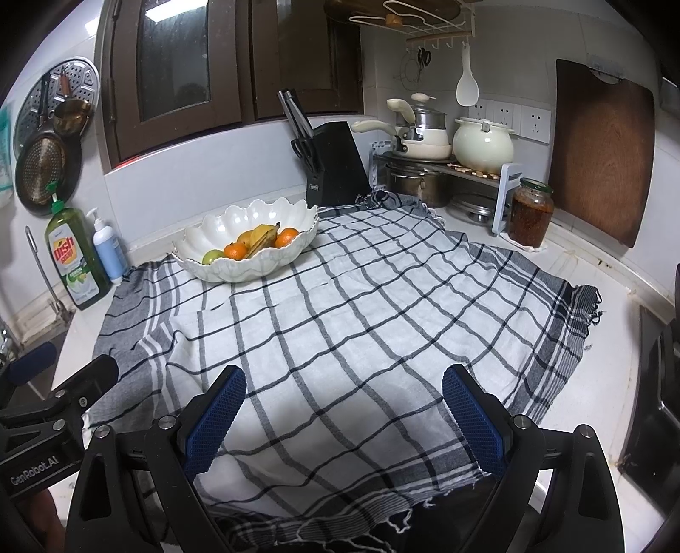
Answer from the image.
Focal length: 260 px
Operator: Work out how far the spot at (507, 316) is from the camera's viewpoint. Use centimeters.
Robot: 31.6 cm
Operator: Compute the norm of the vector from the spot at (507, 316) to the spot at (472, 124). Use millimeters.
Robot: 448 mm
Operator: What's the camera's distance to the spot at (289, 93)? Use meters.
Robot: 0.442 m
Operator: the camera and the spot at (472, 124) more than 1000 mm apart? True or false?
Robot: False
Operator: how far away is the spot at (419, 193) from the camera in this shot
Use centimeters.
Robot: 63.3 cm
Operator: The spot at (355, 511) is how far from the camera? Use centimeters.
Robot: 15.5 cm
